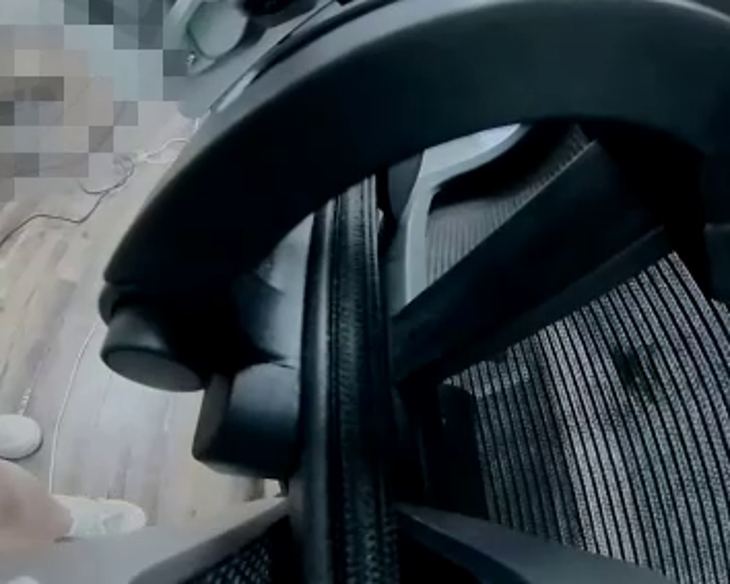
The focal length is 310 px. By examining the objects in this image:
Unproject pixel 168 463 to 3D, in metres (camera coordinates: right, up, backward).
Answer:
(-0.598, -0.496, -0.734)

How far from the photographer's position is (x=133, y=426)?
726 mm

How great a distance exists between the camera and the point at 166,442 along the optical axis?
30.12 inches

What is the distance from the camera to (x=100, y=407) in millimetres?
689

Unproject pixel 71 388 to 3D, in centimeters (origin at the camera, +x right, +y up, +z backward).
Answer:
(-86.1, -24.3, -65.7)

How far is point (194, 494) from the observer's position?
0.73 m

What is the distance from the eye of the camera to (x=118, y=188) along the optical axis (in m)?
1.10

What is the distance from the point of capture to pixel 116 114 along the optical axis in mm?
1286

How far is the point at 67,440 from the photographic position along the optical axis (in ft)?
1.90

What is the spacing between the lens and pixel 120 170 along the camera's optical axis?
3.757 feet

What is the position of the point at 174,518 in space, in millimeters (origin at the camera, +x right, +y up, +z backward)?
(-561, -642, -653)

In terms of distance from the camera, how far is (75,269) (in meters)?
0.84
